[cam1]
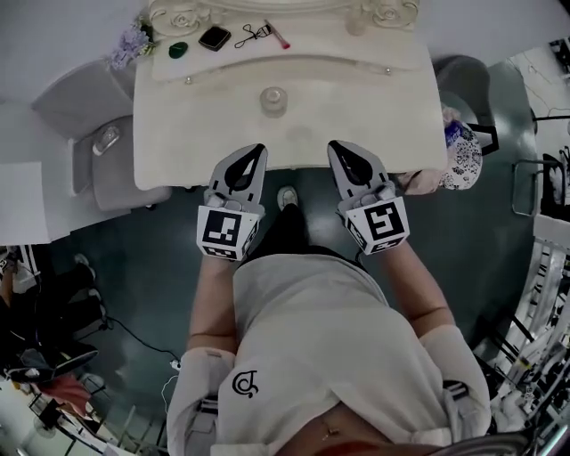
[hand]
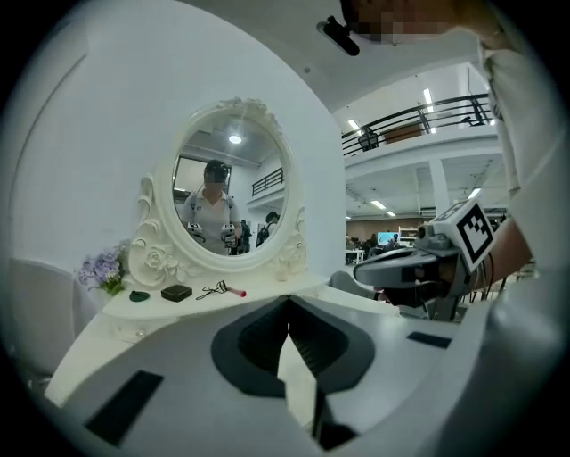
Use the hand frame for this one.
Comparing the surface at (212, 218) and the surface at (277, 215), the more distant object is the surface at (277, 215).
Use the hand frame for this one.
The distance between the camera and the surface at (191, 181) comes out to 37.5cm.
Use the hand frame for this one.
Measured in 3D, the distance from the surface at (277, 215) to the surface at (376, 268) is 48.6cm.
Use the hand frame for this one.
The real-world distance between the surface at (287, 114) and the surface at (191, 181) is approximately 59.3cm.
